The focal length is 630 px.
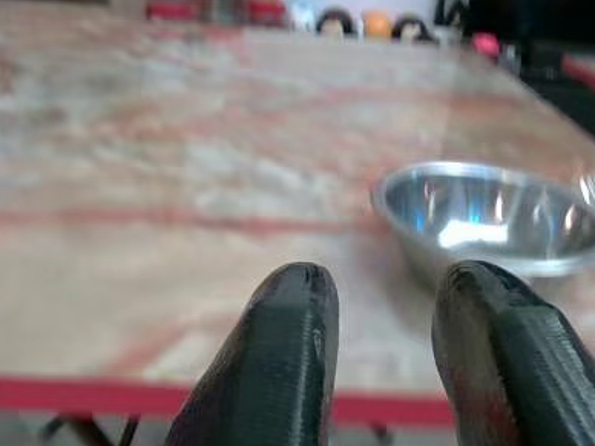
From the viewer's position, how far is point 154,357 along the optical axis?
10.12 inches

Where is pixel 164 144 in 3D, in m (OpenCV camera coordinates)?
(-0.101, -0.059, 0.486)

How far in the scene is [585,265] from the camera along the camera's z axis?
27.0cm

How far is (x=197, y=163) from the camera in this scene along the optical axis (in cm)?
45.7

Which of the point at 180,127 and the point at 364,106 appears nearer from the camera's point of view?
the point at 180,127

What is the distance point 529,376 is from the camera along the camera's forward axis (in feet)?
0.204

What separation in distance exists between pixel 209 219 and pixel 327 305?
0.971 feet

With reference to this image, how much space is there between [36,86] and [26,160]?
0.206 m

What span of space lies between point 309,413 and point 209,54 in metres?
0.807

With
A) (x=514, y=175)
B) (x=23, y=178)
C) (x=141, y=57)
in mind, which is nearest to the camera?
(x=514, y=175)

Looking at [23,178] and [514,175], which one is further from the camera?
[23,178]

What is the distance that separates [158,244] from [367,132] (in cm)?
26.5

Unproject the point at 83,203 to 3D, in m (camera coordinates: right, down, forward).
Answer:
(-0.128, -0.012, 0.386)

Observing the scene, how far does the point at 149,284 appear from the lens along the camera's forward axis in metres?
0.307

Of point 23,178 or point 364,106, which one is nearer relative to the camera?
point 23,178

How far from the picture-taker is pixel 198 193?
0.406m

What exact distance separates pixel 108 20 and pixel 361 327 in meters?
0.842

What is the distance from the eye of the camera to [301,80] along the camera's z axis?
0.724 m

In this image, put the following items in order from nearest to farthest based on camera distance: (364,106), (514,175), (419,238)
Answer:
1. (419,238)
2. (514,175)
3. (364,106)

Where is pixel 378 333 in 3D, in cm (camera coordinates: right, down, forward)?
(3.6, 5.0, 27.6)

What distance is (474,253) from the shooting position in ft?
1.107

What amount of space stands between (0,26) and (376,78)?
529 mm

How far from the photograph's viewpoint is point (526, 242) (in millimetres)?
334
